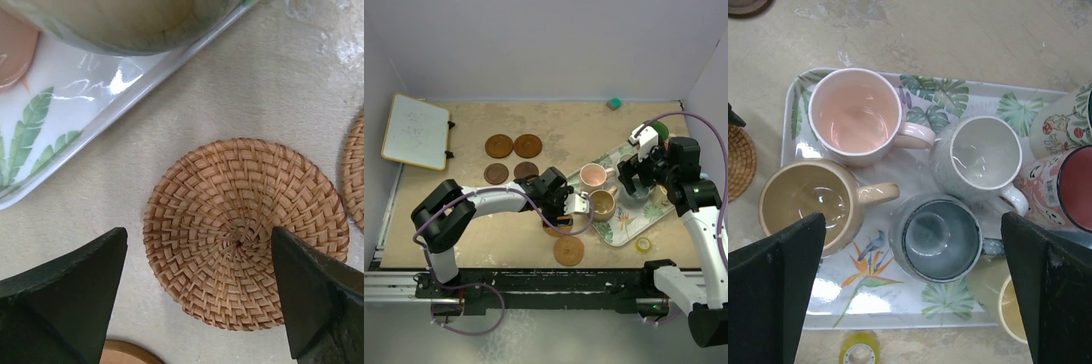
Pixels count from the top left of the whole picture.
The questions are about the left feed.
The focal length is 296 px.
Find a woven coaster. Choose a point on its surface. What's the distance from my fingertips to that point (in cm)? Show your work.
Where the fingertips would meet: at (198, 234), depth ≈ 14.8 cm
Woven coaster: at (245, 227), depth ≈ 15.3 cm
Forward = object depth - fingertip depth = 15.3 - 14.8 = 0.5 cm
Right of the fingertips ≈ 2.4 cm
Down from the fingertips ≈ -0.2 cm
Total distance = √(forward² + right² + down²) = √(0.5² + 2.4² + (-0.2)²) = 2.5 cm
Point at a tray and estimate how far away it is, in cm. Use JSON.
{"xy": [14, 144], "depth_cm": 16.0}
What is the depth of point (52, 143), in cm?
15.7
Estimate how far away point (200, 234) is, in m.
0.156
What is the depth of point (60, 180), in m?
0.165
